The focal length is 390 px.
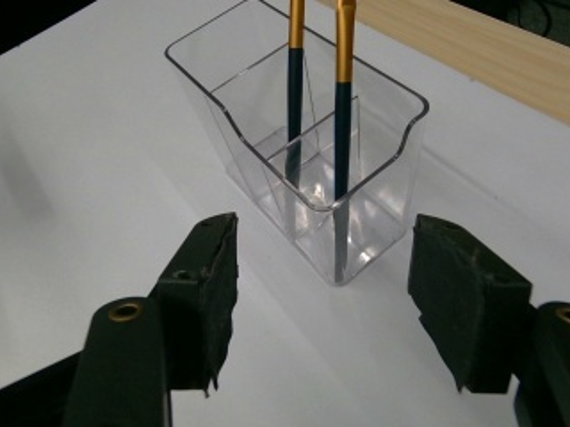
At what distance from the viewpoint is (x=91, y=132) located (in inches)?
13.48

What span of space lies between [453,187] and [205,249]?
0.204 meters

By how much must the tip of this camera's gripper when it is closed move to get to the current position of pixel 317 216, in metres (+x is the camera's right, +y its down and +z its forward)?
(0.004, -0.006, 0.045)

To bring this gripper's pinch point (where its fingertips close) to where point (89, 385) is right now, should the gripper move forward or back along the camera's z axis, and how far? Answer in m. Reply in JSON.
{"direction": "back", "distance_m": 0.060}

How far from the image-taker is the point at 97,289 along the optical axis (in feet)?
0.846

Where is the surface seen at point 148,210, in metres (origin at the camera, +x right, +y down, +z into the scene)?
(-0.100, -0.002, 0.284)

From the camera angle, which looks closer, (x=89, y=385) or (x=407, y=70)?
(x=89, y=385)

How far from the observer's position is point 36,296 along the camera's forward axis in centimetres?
26.5

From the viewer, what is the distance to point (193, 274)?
2.86 inches

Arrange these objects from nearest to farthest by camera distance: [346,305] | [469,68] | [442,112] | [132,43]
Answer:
[346,305] → [442,112] → [469,68] → [132,43]

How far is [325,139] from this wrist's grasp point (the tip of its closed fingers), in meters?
0.094

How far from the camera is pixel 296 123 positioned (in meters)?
0.211

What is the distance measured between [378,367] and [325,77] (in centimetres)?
15.4

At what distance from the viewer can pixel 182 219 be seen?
0.273m

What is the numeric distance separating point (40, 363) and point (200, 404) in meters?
0.111

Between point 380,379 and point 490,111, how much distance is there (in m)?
0.201

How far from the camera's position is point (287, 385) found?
20.2 cm

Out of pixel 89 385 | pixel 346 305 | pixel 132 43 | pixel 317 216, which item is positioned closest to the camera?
pixel 89 385

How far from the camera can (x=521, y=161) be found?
0.246 m

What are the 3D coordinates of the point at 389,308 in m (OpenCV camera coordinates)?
(0.057, 0.052, 0.212)

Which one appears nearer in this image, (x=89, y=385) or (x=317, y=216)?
(x=89, y=385)

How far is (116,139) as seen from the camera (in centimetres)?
33.0

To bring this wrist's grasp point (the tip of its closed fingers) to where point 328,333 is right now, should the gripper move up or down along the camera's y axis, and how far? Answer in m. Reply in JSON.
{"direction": "down", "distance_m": 0.059}

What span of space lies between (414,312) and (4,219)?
31.4 cm

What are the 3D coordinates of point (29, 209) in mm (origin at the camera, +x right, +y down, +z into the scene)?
(-205, -4, 309)

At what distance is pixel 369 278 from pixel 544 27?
168.8 cm

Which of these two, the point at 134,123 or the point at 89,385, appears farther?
the point at 134,123
